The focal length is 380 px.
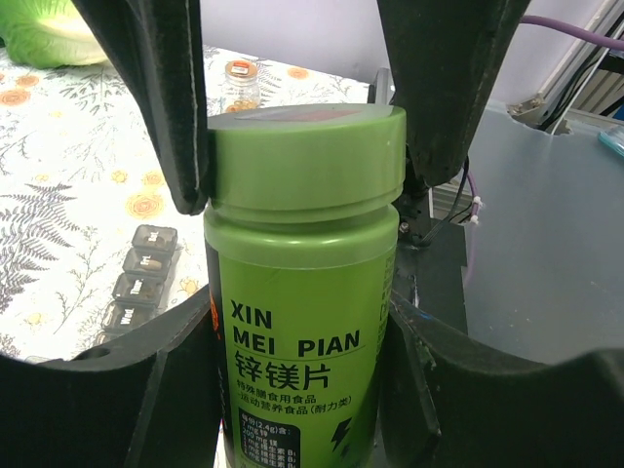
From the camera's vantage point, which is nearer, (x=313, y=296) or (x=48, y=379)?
(x=48, y=379)

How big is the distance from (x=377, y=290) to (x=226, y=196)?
40mm

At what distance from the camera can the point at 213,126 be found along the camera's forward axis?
80 millimetres

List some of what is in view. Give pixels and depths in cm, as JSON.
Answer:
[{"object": "green pill bottle", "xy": [303, 224], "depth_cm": 7.7}]

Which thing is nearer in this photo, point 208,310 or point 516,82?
point 208,310

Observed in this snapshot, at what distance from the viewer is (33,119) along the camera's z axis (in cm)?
48.0

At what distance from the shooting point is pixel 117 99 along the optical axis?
0.530m

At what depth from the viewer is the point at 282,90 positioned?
23.85 inches

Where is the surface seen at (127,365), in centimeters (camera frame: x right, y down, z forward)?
(-2.9, 2.1, 6.2)

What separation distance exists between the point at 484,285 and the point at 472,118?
37.8 centimetres

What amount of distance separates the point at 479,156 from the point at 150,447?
61.6cm

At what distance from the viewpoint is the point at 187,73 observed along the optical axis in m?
0.067

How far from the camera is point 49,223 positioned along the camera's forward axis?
0.392 meters

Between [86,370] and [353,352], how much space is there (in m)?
0.056

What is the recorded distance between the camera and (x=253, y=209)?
0.252 feet

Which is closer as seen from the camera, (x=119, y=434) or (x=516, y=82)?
(x=119, y=434)

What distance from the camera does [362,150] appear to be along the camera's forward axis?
0.241 feet

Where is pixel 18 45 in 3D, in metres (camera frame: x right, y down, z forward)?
(-0.390, -0.261, 0.515)
